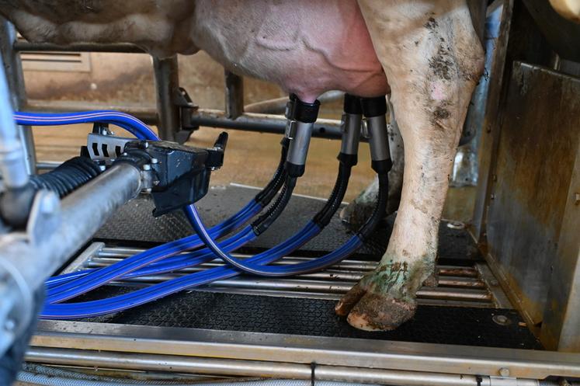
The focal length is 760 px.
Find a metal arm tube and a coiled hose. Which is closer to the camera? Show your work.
Metal arm tube: pixel (76, 224), depth ≈ 124.6 cm
Coiled hose: pixel (67, 176), depth ≈ 139.9 cm
Compare the depths: 124.6 < 139.9
Closer: metal arm tube
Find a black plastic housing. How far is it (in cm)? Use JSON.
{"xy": [177, 170], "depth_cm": 171.7}
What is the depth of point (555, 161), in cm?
193.3
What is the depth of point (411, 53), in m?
1.817
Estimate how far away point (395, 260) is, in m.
1.900
